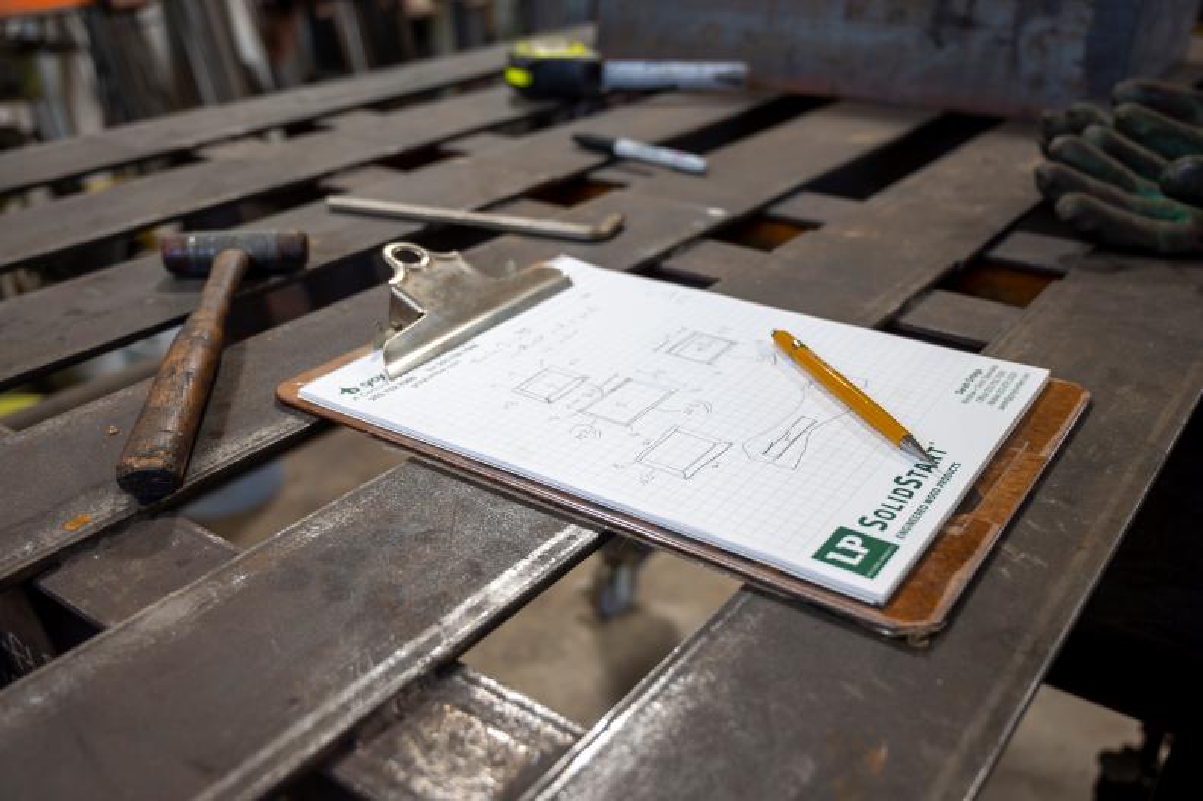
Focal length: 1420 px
Operator: 30 in: is the notepad at (709,421) farther than that from the camera? Return a boolean.
Robot: False
Operator: what depth is the spot at (598,427) at
Robot: 22.9 in
Operator: In this picture, how far from the camera is the metal clip on clipboard at (450,301)?
Robot: 26.4 in
Operator: Quick one: depth of the yellow pencil at (852,395)?
Robot: 23.1 in
Operator: Report the point-to-point distance between the hammer at (196,350) and the notepad at (709,421).
Robot: 9.2 in
